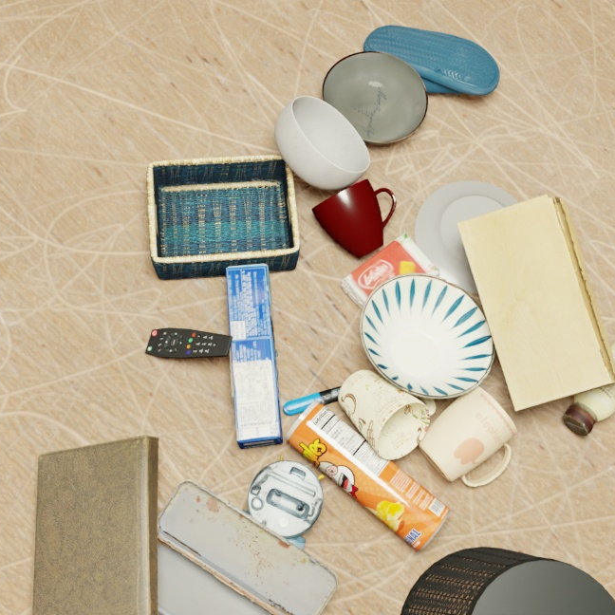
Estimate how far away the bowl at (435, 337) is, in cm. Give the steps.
Edge pixels: (360, 336), (491, 336)
Physical size: about 16.8 cm
Size in pixels = 491 - 360 = 131 px
Focal length: about 870 px
Distance from the camera = focal length * physical size / size in pixels = 870 * 16.8 / 131 = 111.6 cm
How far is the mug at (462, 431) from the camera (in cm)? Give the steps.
Edge pixels: (438, 471), (506, 412)
Physical size: about 11.2 cm
Size in pixels = sqrt((506 - 438)^2 + (471 - 412)^2) = 90 px
Distance from the camera = focal length * physical size / size in pixels = 870 * 11.2 / 90 = 108.3 cm
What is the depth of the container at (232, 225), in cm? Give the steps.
Edge pixels: (147, 217), (297, 218)
Physical size: about 19.7 cm
Size in pixels = sqrt((297 - 147)^2 + (218 - 217)^2) = 150 px
Distance from the camera = focal length * physical size / size in pixels = 870 * 19.7 / 150 = 114.3 cm
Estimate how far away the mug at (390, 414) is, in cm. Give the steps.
Edge pixels: (339, 387), (420, 441)
Physical size: about 12.0 cm
Size in pixels = sqrt((420 - 339)^2 + (441 - 387)^2) = 97 px
Distance from the camera = focal length * physical size / size in pixels = 870 * 12.0 / 97 = 107.6 cm
